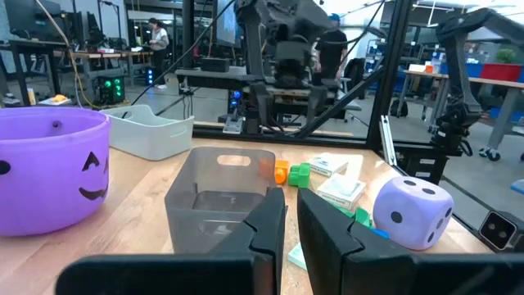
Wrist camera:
Operator: Hooking the purple plastic bucket @ (53, 138) and towing it leftward across the picture would take it which way, toward the centre or away from the centre?
Robot: away from the centre
Operator: Would pulling the purple plastic bucket @ (53, 138) to the right bring it closer to the centre of the photo?
Robot: yes
